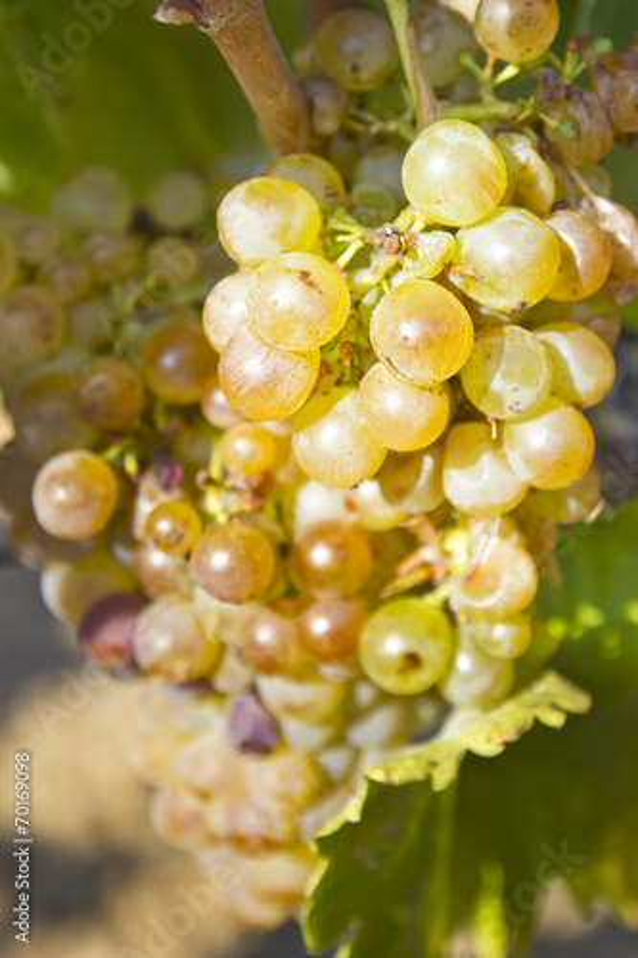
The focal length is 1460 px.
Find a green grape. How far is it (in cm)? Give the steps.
Pixel: (455, 173)
Opposite edges: (432, 125), (476, 221)
Span in the image = √((476 - 432)² + (221 - 125)²) = 106 px
Physical span ≈ 1.5 cm
Distance = focal length × physical span / span in the image = 1460 × 1.5 / 106 = 20.7 cm
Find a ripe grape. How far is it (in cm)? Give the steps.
Pixel: (422, 332)
Opposite edges: (389, 292), (455, 372)
Span in the image = √((455 - 389)² + (372 - 292)²) = 104 px
Physical span ≈ 1.5 cm
Distance = focal length × physical span / span in the image = 1460 × 1.5 / 104 = 21.1 cm
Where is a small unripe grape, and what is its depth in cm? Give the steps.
Pixel: (506, 261)
Opposite edges: (456, 284), (554, 238)
Span in the image = √((554 - 456)² + (284 - 238)²) = 108 px
Physical span ≈ 1.6 cm
Distance = focal length × physical span / span in the image = 1460 × 1.6 / 108 = 21.6 cm
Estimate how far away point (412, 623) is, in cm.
25.4
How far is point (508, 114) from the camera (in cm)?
23.1
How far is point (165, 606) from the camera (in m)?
0.277
